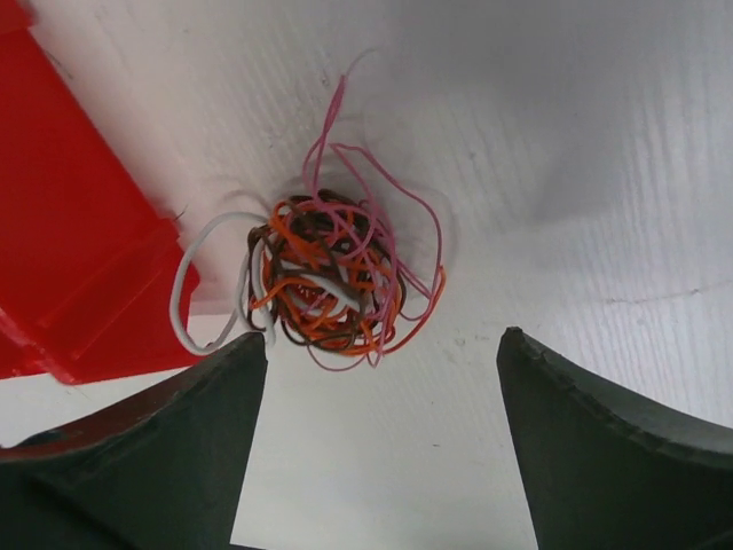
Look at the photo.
The photo places the surface at [88, 108] at a depth of 8 inches.
Of the two, the surface at [386, 319] and the surface at [58, 402], the one nearest the camera is the surface at [386, 319].
Seen from the camera, the surface at [499, 407] lies at a depth of 9 inches.
Depth-wise, of the surface at [652, 30] and the surface at [280, 304], the nearer is the surface at [652, 30].
